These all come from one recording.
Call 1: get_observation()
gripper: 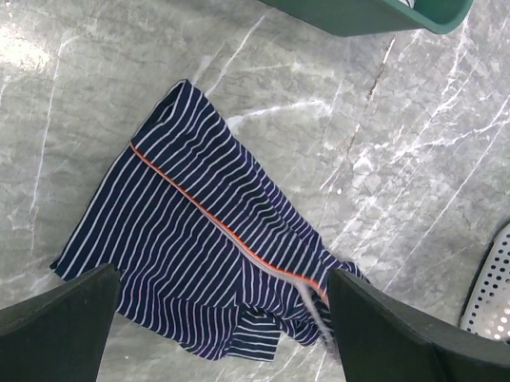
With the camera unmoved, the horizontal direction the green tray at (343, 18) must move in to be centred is left.
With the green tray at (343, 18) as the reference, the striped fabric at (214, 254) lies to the left in the picture.
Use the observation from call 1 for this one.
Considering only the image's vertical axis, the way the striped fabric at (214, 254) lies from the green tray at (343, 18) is down.
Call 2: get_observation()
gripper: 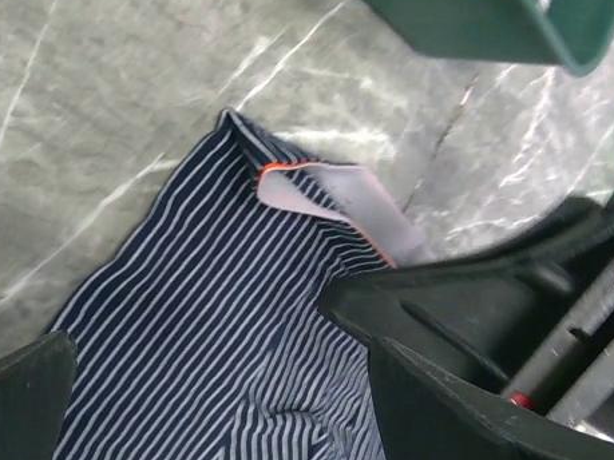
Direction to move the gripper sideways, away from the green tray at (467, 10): left.
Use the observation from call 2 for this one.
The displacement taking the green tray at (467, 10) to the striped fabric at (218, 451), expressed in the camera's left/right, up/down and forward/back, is 0.107 m to the left, 0.205 m down and 0.063 m forward.
